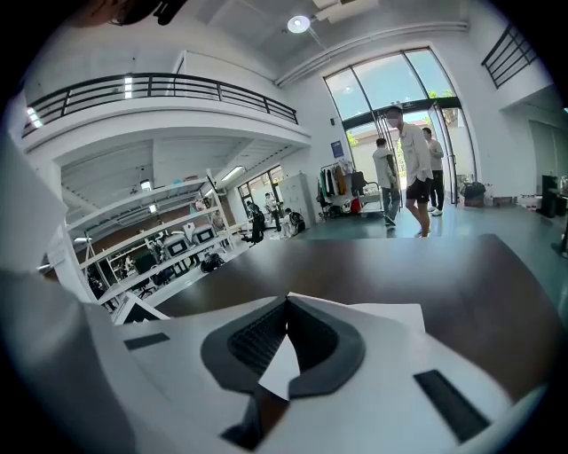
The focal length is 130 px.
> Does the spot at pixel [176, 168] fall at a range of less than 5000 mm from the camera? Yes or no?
yes
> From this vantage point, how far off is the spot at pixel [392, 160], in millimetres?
1891 mm from the camera.
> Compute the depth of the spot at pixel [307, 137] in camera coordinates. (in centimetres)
Its depth is about 340.5 cm.
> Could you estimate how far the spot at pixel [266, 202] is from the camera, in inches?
Looks like 187.5 in.
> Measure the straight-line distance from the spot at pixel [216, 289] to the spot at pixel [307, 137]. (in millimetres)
That's roughly 4250 mm.
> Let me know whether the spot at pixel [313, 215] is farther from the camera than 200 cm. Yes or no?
yes
